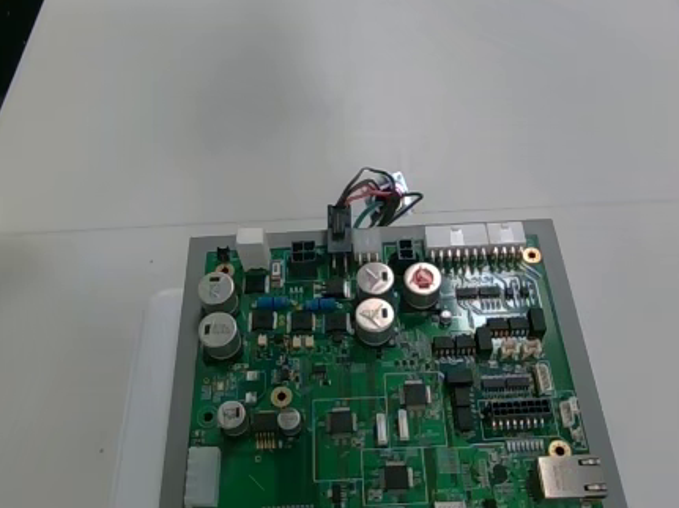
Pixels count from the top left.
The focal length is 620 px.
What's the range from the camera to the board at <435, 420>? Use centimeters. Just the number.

26.9

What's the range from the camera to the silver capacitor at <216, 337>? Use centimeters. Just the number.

27.9

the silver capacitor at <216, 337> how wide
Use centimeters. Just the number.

1.8

